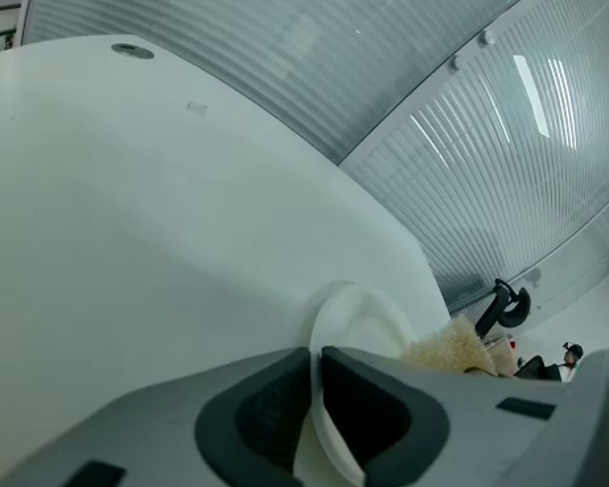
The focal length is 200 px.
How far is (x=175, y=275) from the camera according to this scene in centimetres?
9.1

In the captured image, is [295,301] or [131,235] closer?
[131,235]

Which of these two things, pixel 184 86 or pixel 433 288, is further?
pixel 433 288

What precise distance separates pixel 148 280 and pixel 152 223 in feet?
0.11

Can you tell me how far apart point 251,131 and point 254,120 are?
40 millimetres

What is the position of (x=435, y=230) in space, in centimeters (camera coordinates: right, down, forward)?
(42.1, -4.4, 56.7)

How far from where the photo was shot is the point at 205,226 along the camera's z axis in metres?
0.12

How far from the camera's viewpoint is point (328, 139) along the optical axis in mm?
405

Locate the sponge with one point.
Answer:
(460, 346)

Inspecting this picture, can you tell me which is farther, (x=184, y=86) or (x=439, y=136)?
(x=439, y=136)

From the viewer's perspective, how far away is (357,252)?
226mm

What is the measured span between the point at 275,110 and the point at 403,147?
0.29m

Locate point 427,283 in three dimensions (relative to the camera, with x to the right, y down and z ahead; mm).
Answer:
(244, 79, 351)

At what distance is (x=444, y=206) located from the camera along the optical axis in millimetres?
501

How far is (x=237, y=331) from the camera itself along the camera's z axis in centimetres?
9.6

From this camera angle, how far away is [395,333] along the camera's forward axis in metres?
0.17

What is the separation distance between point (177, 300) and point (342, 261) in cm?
14.8

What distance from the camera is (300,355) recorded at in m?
0.10

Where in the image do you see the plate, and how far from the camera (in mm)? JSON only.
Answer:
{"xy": [361, 313], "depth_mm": 156}
